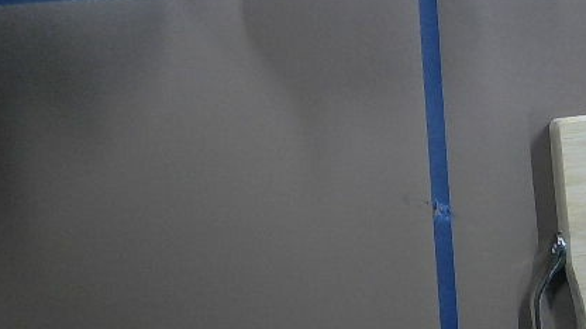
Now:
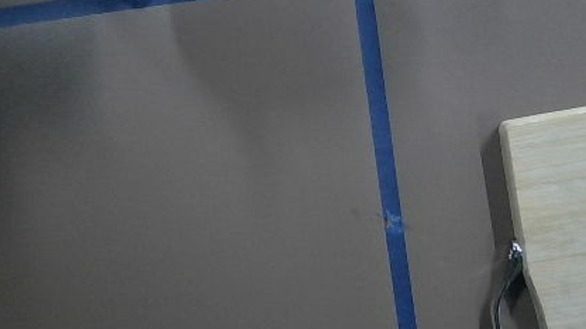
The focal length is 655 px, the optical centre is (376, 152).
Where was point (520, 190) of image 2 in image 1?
[568, 186]
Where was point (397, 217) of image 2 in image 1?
[446, 206]
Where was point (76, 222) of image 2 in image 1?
[135, 192]
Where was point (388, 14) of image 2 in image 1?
[449, 9]
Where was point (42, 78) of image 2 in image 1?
[112, 50]
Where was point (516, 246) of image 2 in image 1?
[560, 240]
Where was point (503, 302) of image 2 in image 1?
[544, 295]
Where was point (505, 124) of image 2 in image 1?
[556, 121]
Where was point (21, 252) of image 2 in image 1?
[79, 218]
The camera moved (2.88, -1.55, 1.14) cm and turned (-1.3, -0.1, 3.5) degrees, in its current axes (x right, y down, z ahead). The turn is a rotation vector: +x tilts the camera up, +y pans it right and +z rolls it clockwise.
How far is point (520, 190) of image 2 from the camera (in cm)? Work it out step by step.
Same point in image 1: (568, 186)
Lens distortion: small
Corrected for the turn = (568, 186) rotated by (1.3, 0.1, -3.5) degrees = (570, 159)
Disparity in x = 570 − 520 = 50 px
Pixels from centre = 570 − 376 = 194 px
Depth = (focal length × move right − pixels from centre × move ahead) / disparity = (655 × 2.88 − 194 × 1.14) / 50 = (1886.4 − 221.16) / 50 = 1665.24 / 50 = 33.3 cm
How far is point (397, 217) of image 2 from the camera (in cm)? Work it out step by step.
Same point in image 1: (446, 206)
Lens distortion: small
Corrected for the turn = (446, 206) rotated by (1.3, 0.1, -3.5) degrees = (450, 187)
Disparity in x = 450 − 397 = 53 px
Pixels from centre = 450 − 376 = 74 px
Depth = (focal length × move right − pixels from centre × move ahead) / disparity = (655 × 2.88 − 74 × 1.14) / 53 = (1886.4 − 84.36) / 53 = 1802.04 / 53 = 34.0 cm
